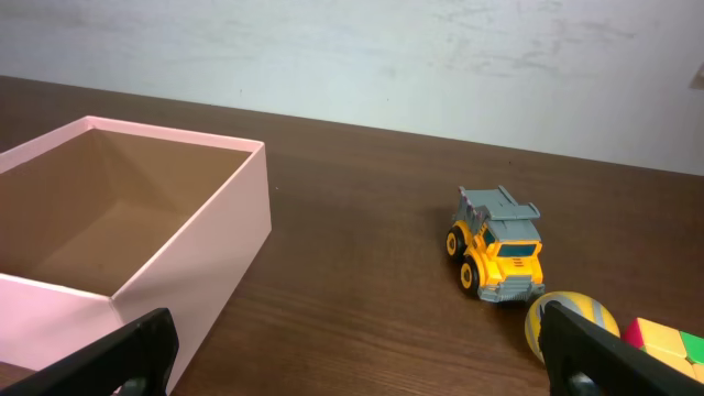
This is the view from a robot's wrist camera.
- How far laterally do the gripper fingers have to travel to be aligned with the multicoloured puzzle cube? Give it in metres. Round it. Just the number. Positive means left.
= -0.21
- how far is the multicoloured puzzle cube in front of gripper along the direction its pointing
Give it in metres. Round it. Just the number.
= 0.10
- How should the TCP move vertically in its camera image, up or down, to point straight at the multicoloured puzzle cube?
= down
